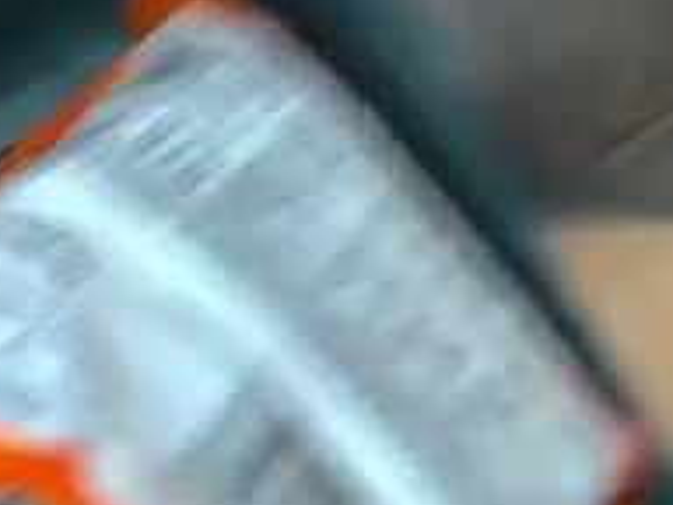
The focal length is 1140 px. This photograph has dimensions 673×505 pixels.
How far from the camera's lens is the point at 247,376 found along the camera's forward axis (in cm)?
16.5

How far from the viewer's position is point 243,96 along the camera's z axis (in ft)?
0.622

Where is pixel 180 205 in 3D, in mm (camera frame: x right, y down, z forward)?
(-22, -6, 173)

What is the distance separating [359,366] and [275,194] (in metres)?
0.030

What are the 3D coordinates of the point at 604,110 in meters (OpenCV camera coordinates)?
(0.074, -0.038, 0.311)

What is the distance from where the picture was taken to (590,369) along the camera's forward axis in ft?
0.773

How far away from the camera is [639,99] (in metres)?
0.317

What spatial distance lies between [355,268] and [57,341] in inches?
1.99

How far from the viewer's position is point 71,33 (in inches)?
10.09

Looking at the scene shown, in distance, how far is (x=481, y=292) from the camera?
0.201 metres

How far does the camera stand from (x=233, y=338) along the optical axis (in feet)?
0.546

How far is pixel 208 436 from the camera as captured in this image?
0.158 meters

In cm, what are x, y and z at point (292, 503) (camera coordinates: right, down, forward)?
(-0.6, 3.6, 16.2)

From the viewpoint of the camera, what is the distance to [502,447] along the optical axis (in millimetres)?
191
